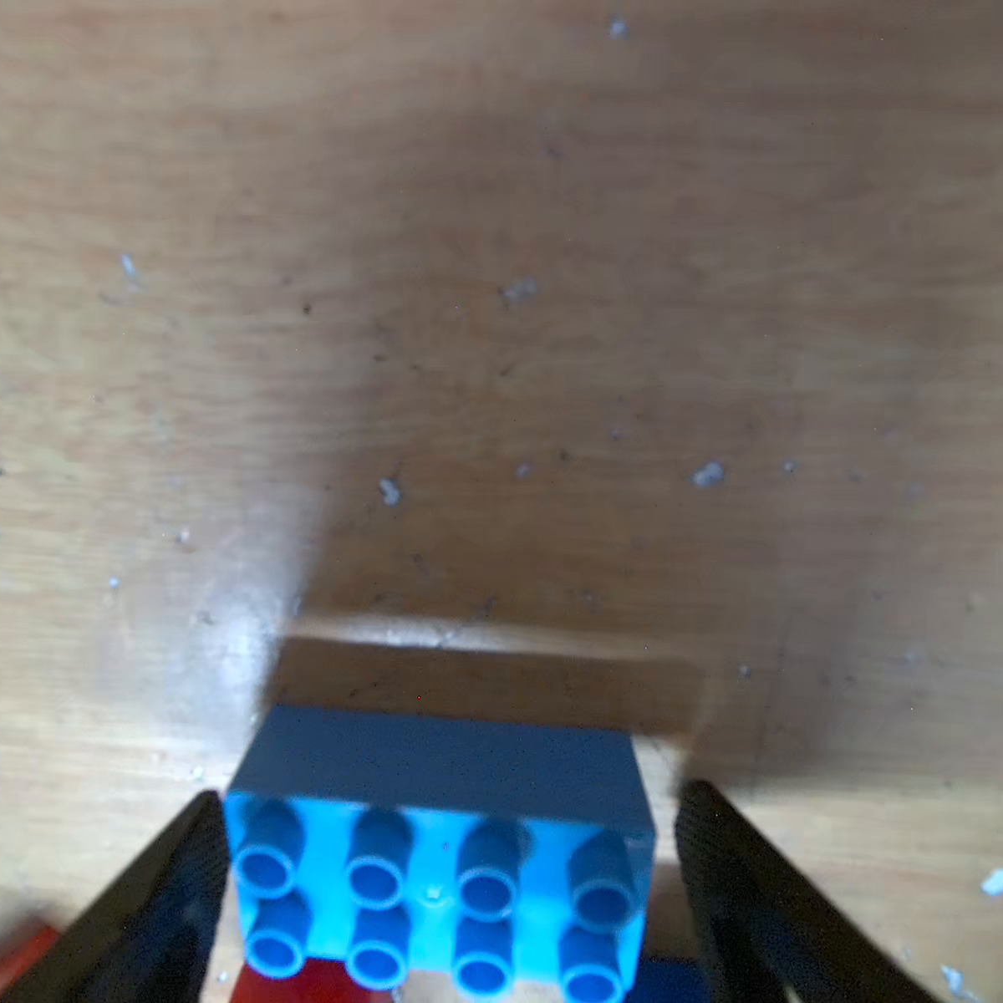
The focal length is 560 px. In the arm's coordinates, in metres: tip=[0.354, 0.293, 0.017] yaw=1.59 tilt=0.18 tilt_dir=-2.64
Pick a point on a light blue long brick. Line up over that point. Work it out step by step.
Light blue long brick: at (443, 887)
Going straight down, the gripper lands at: (441, 819)
Offset right in the image ~ 0.001 m
Offset up in the image ~ 0.000 m
Image right, in the arm's axes = (cos(yaw), sin(yaw)) = (cos(1.59), sin(1.59)) = (-0.019, 1.000)
Image up, in the arm's axes = (-sin(yaw), cos(yaw)) = (-1.000, -0.019)
Move = offset right * image right + offset up * image up = 0.001 * (-0.019, 1.000) + 0.000 * (-1.000, -0.019) = (0.000, 0.001) m
New position = tip + move = (0.354, 0.293) + (0.000, 0.001) = (0.354, 0.294) m
Length of the move = sqrt(0.000**2 + 0.001**2) = 0.001 m
Lined up to begin with (within 0.02 m)? 0.001 < 0.02, so yes
